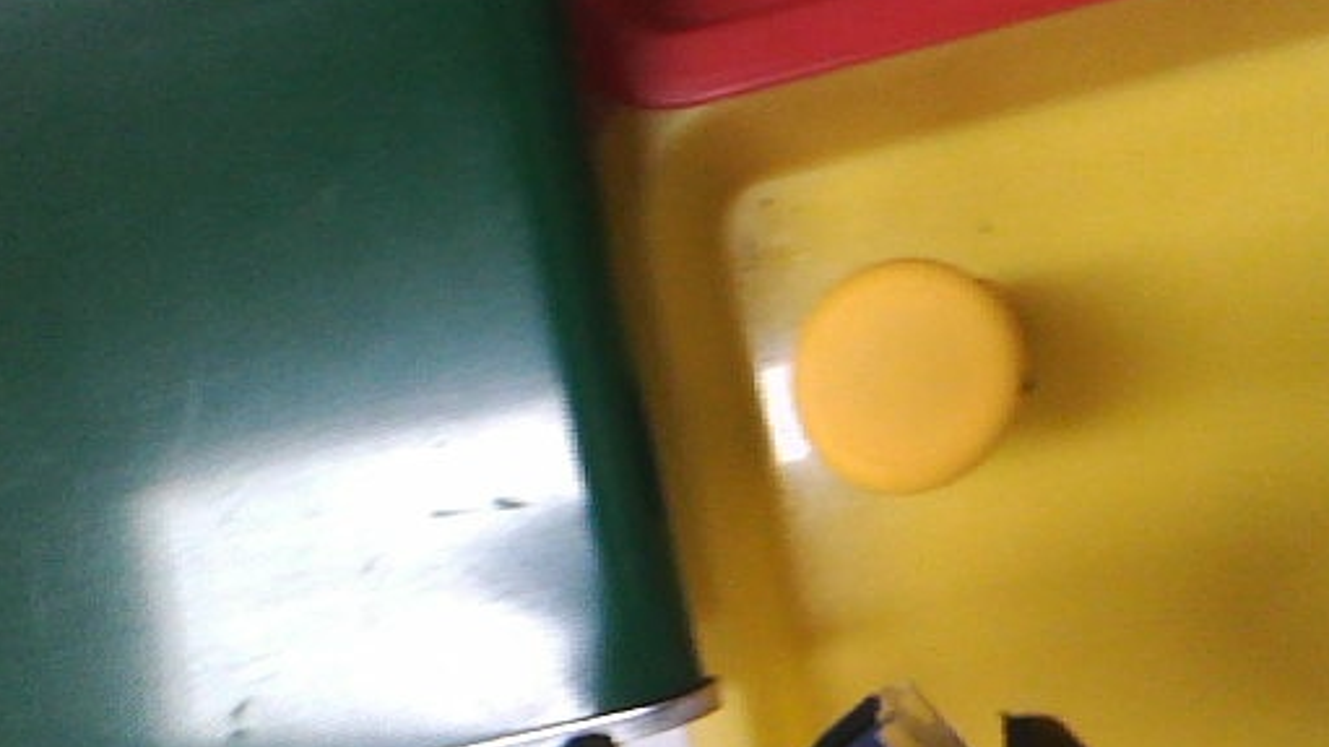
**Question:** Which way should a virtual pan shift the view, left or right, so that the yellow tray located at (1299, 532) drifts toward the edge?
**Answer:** left

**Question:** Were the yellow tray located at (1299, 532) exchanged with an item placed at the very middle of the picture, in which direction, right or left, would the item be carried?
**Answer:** right

